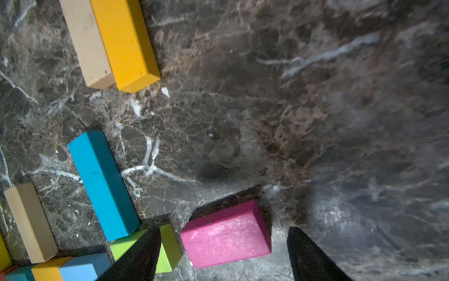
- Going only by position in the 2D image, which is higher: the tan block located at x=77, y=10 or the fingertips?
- the tan block located at x=77, y=10
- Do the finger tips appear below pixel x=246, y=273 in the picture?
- no
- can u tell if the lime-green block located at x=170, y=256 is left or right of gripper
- left
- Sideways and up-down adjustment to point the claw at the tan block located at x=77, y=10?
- left 111mm, up 119mm
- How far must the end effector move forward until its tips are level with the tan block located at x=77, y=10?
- ~85mm
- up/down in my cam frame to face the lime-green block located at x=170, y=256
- down
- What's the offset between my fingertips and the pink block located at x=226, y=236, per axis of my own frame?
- right 2mm, down 11mm, forward 7mm
